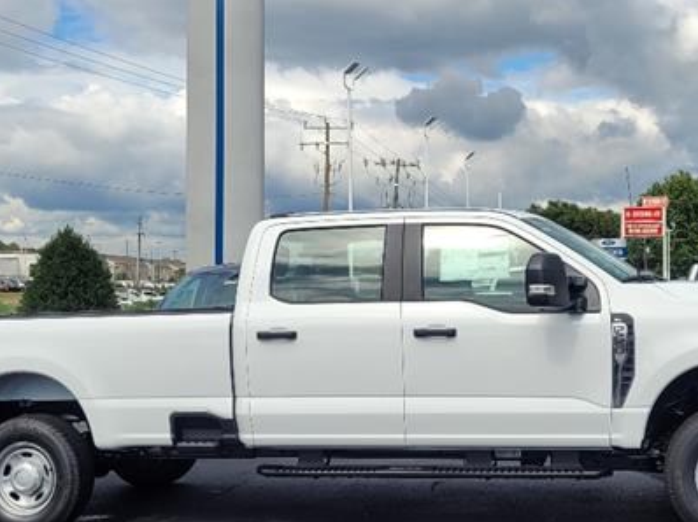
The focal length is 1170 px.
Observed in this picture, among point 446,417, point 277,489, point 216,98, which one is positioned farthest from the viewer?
point 216,98

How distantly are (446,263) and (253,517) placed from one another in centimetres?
242

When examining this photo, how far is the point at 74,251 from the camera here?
83.7ft

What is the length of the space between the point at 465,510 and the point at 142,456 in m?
2.26

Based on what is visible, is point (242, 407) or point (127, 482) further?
point (127, 482)

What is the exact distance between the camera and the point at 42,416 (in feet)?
26.4

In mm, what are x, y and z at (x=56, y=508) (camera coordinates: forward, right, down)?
(7850, -1915, 1629)

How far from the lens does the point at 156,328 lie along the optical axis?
7.64 m

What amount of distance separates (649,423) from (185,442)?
295 centimetres

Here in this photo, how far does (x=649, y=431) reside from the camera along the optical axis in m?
6.99

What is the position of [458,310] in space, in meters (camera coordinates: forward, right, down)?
(7.16, 0.67, 0.31)

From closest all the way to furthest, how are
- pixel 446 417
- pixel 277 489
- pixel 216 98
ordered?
pixel 446 417 → pixel 277 489 → pixel 216 98

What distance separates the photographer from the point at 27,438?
7899 mm

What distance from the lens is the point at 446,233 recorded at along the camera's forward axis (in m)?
7.42

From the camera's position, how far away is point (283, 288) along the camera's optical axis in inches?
300

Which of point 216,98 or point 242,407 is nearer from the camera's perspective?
point 242,407

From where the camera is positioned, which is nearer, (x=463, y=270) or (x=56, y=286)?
(x=463, y=270)

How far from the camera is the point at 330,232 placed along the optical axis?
7.68 m

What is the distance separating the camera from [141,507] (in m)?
8.96

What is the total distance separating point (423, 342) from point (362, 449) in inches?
31.8

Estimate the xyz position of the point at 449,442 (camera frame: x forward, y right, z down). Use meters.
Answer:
(7.17, 0.62, 1.11)

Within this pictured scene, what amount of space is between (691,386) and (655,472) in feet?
2.13

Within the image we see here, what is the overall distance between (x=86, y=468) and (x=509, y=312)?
3.02m
